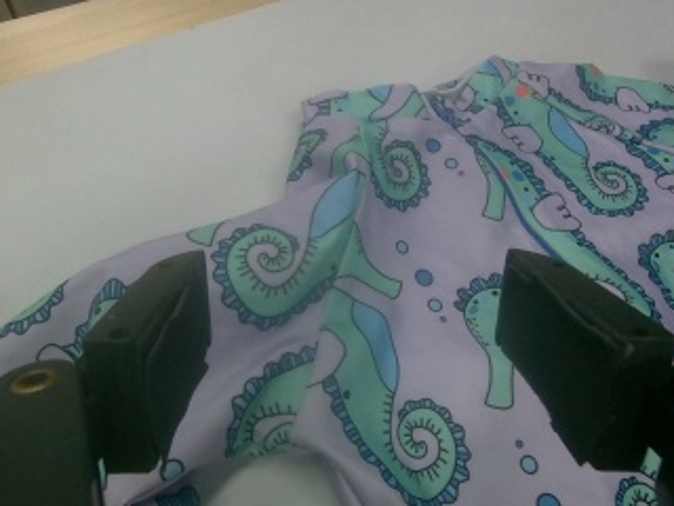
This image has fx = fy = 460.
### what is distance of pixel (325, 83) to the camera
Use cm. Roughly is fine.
28 centimeters

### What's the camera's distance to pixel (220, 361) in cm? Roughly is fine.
17 centimeters

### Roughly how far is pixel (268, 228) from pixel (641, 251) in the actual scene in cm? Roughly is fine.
19 centimeters

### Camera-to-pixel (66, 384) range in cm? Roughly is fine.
6 centimeters

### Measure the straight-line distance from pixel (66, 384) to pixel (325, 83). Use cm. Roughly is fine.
26 centimeters

